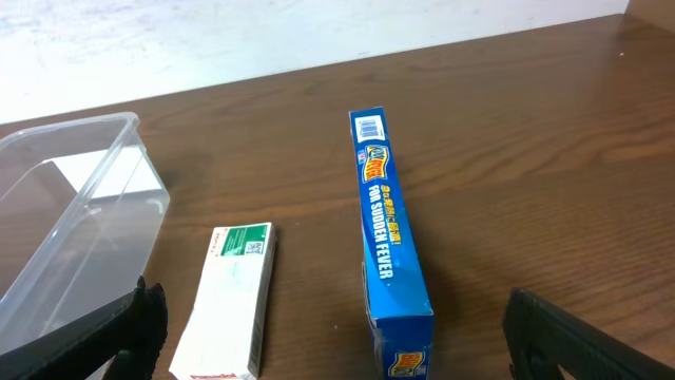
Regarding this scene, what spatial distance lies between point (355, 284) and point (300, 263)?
0.052m

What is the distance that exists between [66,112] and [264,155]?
1.418ft

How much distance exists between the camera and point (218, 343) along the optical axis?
0.218 m

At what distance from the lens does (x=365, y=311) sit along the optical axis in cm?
24.8

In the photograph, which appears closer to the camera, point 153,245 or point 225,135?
point 153,245

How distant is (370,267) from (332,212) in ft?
0.561

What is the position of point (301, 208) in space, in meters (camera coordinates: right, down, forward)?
(-0.033, 0.020, 0.336)

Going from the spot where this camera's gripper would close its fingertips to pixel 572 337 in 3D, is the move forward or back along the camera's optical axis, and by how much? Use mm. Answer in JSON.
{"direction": "back", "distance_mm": 25}

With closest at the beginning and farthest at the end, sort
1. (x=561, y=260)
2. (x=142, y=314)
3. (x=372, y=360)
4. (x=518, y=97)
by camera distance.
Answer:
1. (x=142, y=314)
2. (x=372, y=360)
3. (x=561, y=260)
4. (x=518, y=97)

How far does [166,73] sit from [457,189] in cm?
50.6

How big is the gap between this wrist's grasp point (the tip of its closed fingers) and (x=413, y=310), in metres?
0.058

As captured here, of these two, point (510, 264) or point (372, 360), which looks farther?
point (510, 264)

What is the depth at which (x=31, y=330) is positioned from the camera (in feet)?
0.652

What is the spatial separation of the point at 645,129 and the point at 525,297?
39.2 centimetres

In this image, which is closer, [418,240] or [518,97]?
[418,240]

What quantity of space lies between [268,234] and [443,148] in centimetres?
21.3

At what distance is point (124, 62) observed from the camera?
551 millimetres

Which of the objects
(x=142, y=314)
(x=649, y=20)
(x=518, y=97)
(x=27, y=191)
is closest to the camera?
(x=142, y=314)

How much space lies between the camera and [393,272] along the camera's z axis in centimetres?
15.2

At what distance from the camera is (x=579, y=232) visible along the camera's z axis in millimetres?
271

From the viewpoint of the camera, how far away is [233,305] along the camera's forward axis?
0.237m

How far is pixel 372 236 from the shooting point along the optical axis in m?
0.167

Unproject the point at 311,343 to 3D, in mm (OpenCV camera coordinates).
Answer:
(-16, 107, 235)

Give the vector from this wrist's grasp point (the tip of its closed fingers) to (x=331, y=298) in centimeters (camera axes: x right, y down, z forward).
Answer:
(-0.2, 4.8, 16.5)

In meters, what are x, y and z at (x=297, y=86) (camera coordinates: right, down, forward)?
(-0.058, -0.162, 0.540)

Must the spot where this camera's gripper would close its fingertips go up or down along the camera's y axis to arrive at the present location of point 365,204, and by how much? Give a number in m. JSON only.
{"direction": "up", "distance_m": 0.026}

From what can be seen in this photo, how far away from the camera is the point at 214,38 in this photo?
21.38 inches
